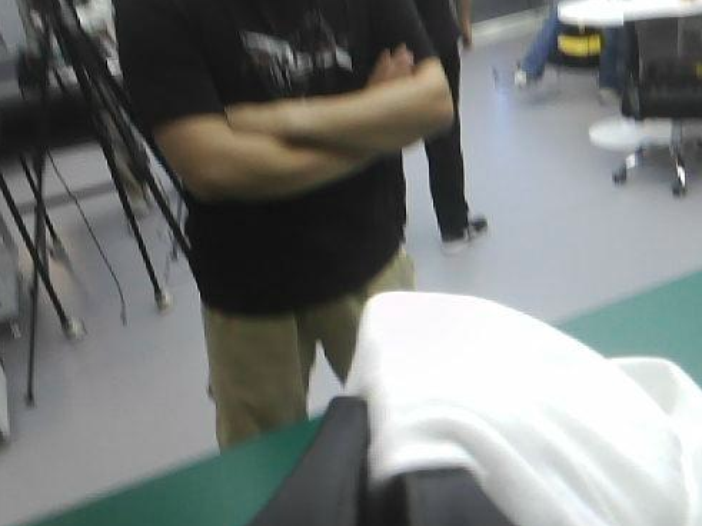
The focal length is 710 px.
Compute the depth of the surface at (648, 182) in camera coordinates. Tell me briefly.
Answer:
I'd say 3.19 m.
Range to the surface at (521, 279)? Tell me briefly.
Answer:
The camera is 2.63 m from the surface at (521, 279).
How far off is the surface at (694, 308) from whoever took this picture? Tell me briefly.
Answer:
0.97 m from the camera.
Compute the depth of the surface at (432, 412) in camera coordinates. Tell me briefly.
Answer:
It's roughly 0.11 m from the lens.
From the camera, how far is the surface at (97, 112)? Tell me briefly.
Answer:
I'd estimate 2.45 m.
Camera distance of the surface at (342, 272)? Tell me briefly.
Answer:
1.04 m.
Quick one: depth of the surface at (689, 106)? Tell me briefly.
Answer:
It's roughly 2.91 m from the lens.
